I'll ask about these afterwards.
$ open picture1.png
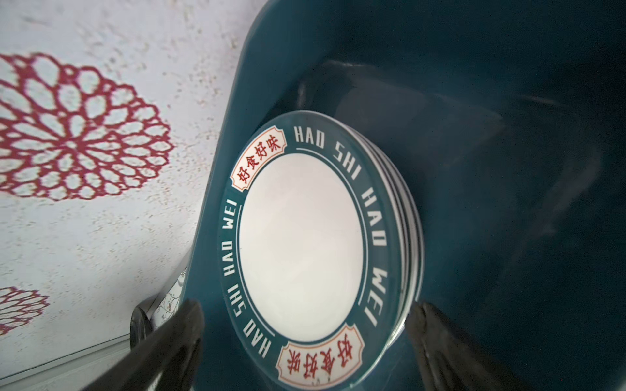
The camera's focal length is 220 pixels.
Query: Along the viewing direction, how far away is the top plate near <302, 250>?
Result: Roughly 16.7 cm.
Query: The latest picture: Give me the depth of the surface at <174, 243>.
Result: Roughly 43.0 cm.
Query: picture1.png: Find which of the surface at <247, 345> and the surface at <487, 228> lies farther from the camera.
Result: The surface at <247, 345>.
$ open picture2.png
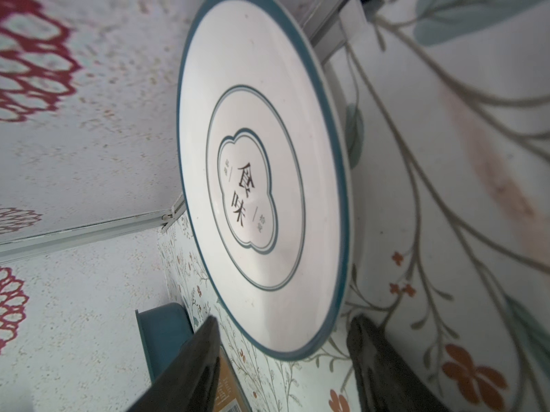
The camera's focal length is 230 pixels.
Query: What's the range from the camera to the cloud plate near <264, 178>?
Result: Roughly 12.4 cm.
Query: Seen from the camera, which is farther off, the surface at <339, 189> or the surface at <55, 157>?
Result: The surface at <55, 157>.
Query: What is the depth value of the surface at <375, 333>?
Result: Roughly 8.0 cm.
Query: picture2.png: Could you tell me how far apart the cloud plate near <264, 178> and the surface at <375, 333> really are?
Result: Roughly 8.2 cm.
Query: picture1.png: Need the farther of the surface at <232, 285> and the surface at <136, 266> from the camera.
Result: The surface at <136, 266>.
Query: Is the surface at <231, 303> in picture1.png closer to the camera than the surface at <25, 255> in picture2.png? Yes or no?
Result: Yes.
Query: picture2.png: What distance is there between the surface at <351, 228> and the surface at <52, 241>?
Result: Roughly 67.3 cm.
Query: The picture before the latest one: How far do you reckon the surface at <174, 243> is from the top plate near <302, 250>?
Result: Roughly 37.5 cm.
